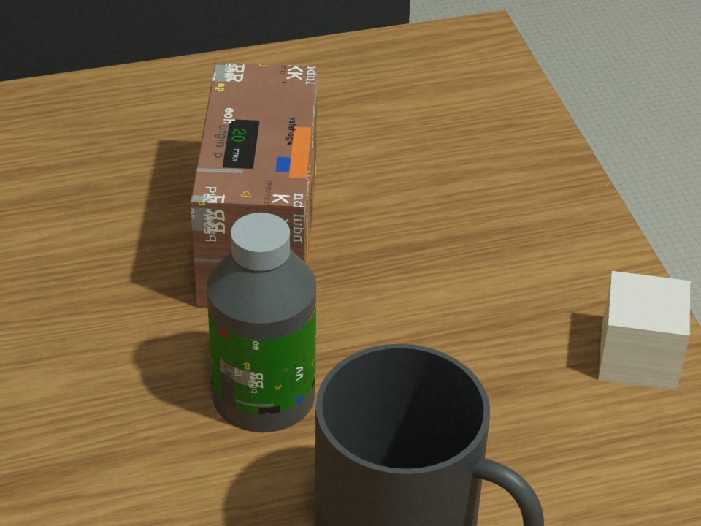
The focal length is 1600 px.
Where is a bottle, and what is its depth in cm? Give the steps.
Pixel: (262, 328)
Edge pixels: (209, 322), (315, 322)
Size in the image = 315 - 209 = 106 px
True size ~ 5.6 cm
Distance = focal length * true size / size in the image = 1600 * 5.6 / 106 = 84.5 cm
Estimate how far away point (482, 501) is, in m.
0.845
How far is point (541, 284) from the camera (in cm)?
96.8
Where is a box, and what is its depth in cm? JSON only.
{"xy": [254, 158], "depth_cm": 91.9}
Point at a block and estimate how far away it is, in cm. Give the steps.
Pixel: (645, 330)
Edge pixels: (638, 385), (652, 276)
Size in the image = sqrt((652 - 638)**2 + (385 - 276)**2) = 110 px
True size ~ 6.2 cm
Distance = focal length * true size / size in the image = 1600 * 6.2 / 110 = 90.2 cm
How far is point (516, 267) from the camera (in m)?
0.979
